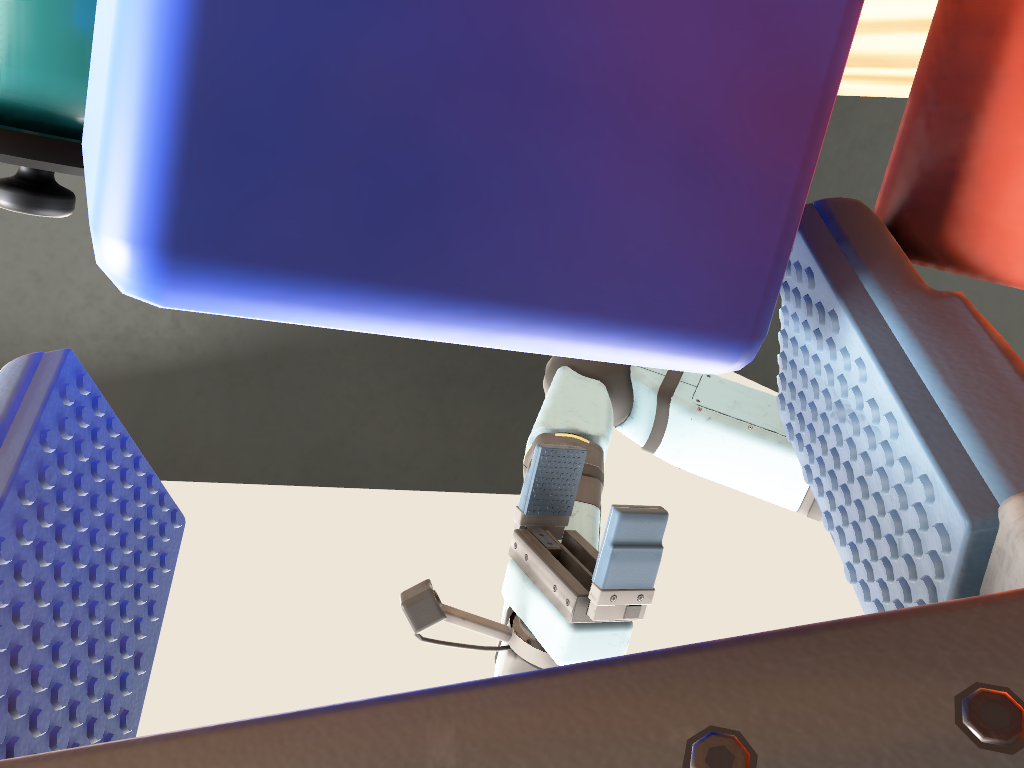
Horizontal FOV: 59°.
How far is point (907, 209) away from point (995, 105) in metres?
0.015

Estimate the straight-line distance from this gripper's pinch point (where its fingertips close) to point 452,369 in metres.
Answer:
4.665

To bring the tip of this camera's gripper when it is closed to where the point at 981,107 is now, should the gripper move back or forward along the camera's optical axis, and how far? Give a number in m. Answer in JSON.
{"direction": "back", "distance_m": 0.027}

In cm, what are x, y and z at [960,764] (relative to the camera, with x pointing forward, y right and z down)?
(5.7, 2.8, 2.4)

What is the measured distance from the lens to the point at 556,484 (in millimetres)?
648

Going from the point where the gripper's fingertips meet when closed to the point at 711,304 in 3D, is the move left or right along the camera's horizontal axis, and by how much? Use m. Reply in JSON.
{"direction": "right", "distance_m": 0.029}

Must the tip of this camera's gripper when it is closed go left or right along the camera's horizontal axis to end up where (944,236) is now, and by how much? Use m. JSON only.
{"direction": "right", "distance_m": 0.060}

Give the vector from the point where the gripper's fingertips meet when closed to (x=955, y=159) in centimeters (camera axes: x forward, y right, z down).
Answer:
(-2.5, 6.1, -2.6)

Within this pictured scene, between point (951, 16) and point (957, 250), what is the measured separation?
0.095 ft

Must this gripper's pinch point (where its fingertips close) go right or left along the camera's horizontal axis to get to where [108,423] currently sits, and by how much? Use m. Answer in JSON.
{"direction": "left", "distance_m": 0.047}

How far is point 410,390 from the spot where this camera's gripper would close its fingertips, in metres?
4.619

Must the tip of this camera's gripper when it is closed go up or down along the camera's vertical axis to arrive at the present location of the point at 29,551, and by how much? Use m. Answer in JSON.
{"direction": "down", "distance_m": 0.020}

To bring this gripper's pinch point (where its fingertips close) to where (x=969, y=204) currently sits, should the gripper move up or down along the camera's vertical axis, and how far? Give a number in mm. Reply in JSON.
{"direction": "up", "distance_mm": 20}

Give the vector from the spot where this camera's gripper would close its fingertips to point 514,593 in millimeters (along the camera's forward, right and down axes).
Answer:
(502, 11, 147)

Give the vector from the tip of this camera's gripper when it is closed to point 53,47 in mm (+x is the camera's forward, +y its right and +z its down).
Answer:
(161, -139, -108)

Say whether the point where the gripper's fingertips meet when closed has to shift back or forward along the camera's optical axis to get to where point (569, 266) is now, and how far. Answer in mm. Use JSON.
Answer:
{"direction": "back", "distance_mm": 46}

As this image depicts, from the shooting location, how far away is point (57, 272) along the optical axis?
12.678 ft

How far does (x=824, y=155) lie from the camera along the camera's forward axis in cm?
380.8

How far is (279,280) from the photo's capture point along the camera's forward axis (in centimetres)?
7.5

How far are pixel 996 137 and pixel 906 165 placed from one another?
0.040ft
